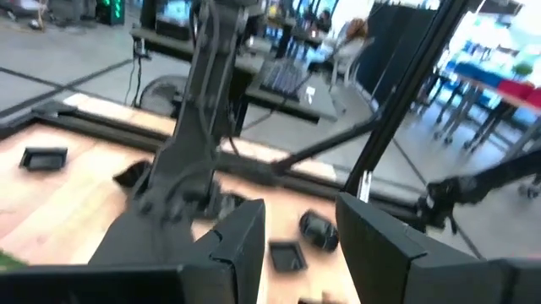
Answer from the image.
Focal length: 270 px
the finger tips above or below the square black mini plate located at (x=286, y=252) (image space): Above.
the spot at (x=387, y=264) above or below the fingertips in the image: Below.
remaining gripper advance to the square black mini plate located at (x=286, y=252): 30 cm.
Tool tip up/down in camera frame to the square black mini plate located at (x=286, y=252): Down.
